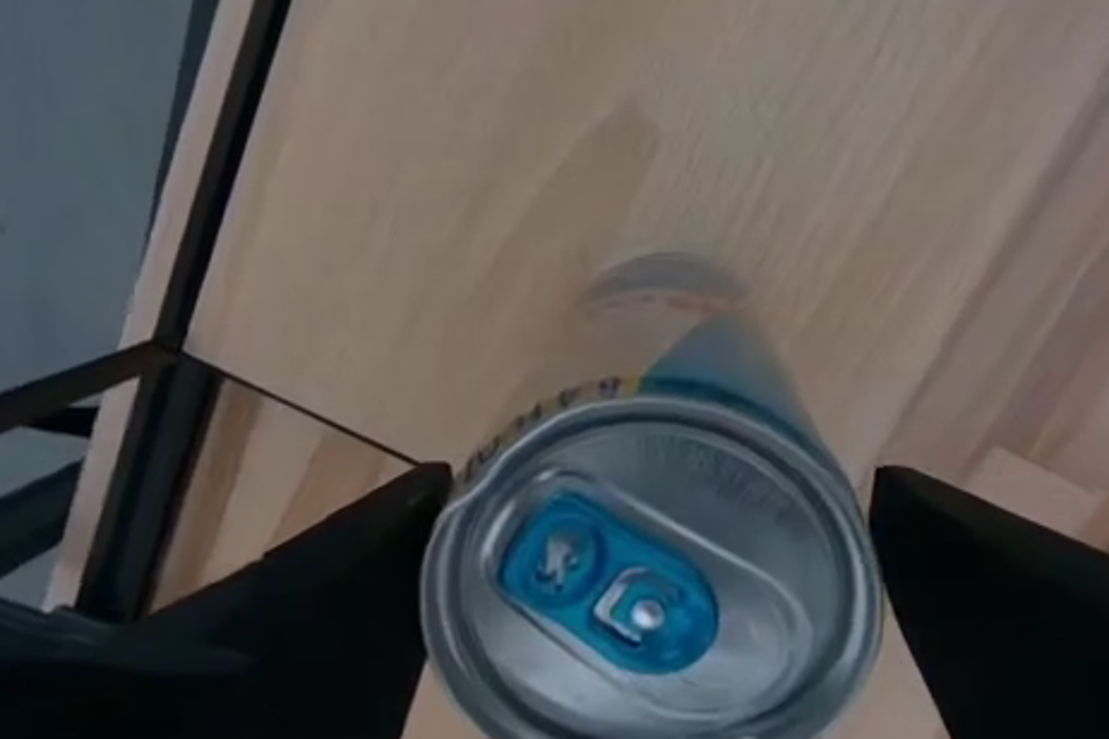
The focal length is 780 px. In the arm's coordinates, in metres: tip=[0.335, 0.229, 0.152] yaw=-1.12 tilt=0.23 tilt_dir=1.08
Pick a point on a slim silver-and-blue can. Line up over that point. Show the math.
Slim silver-and-blue can: pixel (644, 591)
Spot straight below the gripper: (672, 505)
Gap right in the image ≈ -0.002 m
Gap up in the image ≈ -0.002 m
Image right, in the arm's axes = (cos(yaw), sin(yaw)) = (cos(-1.12), sin(-1.12)) = (0.436, -0.900)
Image up, in the arm's axes = (-sin(yaw), cos(yaw)) = (0.900, 0.436)
Move = gap right × image right + gap up × image up = -0.002 × (0.436, -0.900) + (-0.002) × (0.900, 0.436) = (-0.003, 0.001) m
New position = tip + move = (0.335, 0.229) + (-0.003, 0.001) = (0.332, 0.230) m
Length of the move = √((-0.003)² + 0.001²) = 0.003 m
Lined up before the move (within 0.02 m)? 0.003 < 0.02, so yes
